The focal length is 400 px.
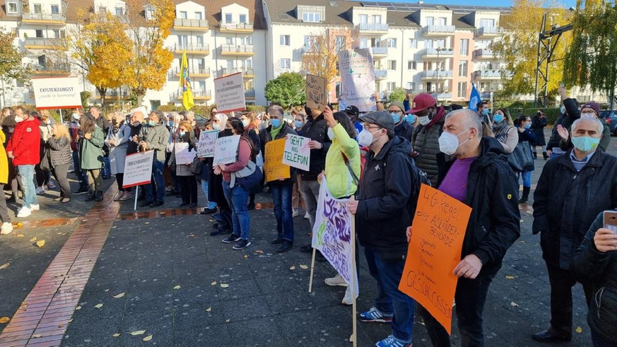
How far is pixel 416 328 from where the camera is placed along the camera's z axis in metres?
3.73

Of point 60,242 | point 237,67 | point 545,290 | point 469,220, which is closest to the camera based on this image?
point 469,220

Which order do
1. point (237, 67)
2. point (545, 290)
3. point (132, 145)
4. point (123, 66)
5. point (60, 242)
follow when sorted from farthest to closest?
point (237, 67) → point (123, 66) → point (132, 145) → point (60, 242) → point (545, 290)

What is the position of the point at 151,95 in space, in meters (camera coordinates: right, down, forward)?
(-18.55, -9.23, 47.06)

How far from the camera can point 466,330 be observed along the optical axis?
2.75m

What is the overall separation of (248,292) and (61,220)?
5372mm

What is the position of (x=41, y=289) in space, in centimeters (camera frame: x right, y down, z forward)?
(-318, 138, 476)

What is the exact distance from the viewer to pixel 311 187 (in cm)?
554

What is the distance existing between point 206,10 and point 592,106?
166 feet

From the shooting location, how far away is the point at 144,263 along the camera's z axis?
18.1 ft

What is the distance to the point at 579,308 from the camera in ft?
13.2

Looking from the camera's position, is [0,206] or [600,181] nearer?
[600,181]

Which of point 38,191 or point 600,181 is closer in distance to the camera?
point 600,181

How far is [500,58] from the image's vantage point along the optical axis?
4262 cm

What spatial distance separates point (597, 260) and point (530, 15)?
45247mm

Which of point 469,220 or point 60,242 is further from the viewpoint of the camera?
point 60,242

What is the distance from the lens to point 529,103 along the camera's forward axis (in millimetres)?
36219

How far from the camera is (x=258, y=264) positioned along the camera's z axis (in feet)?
17.5

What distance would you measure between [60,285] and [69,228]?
278 cm

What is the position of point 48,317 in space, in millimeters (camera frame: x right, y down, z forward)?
(-2664, 1477, 4098)

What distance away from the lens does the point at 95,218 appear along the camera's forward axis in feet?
25.9

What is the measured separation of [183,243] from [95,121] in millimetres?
6753

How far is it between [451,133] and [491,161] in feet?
1.05
